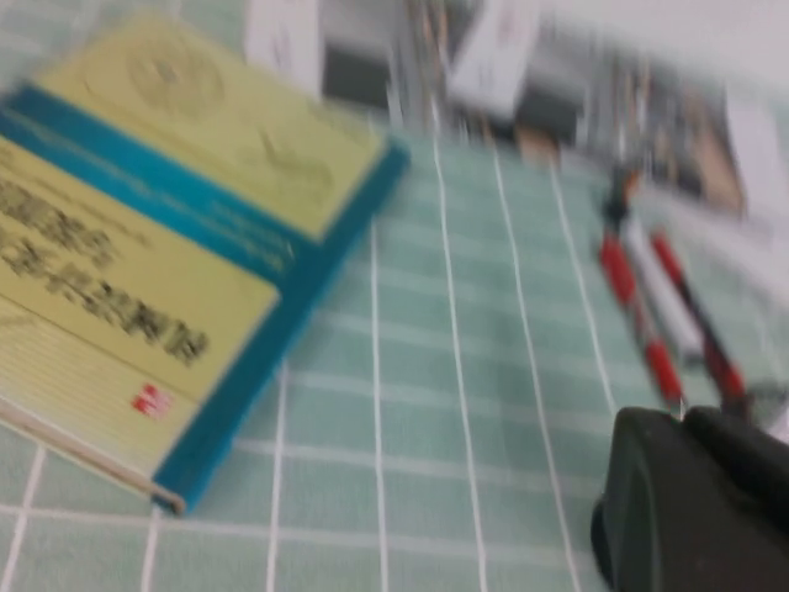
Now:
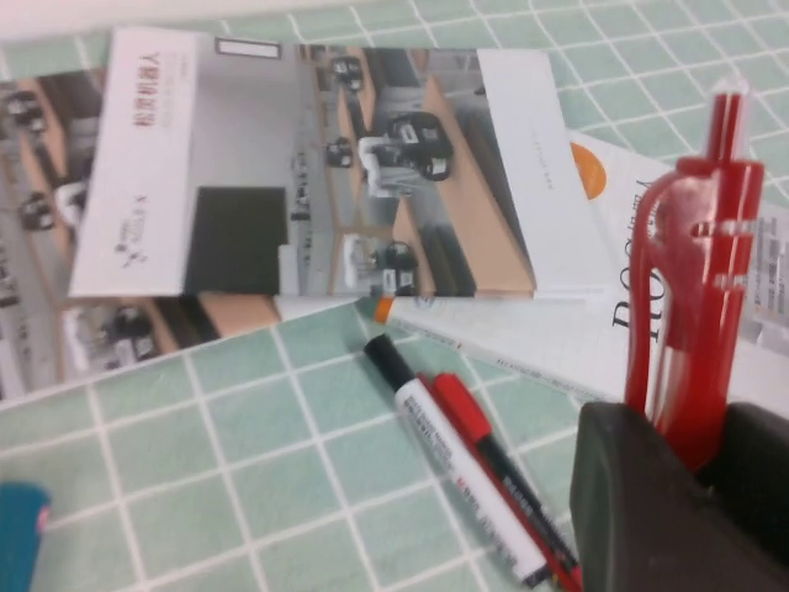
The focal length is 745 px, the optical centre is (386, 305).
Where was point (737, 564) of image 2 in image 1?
on the gripper
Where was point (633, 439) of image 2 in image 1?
on the gripper
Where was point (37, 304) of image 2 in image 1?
[431, 59]
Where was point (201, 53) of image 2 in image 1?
out of view
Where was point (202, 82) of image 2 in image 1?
out of view
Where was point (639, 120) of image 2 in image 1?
out of view
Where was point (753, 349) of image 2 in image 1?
out of view
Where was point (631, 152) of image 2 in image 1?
out of view
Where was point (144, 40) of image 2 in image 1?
out of view
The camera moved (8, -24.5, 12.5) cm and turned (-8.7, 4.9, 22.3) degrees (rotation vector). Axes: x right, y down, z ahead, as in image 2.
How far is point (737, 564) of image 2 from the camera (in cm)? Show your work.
In image 1: it moves with the camera, so can't triangulate
Depth ≈ 7.0 cm
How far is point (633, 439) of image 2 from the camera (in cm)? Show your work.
In image 1: it moves with the camera, so can't triangulate
Depth ≈ 10.0 cm
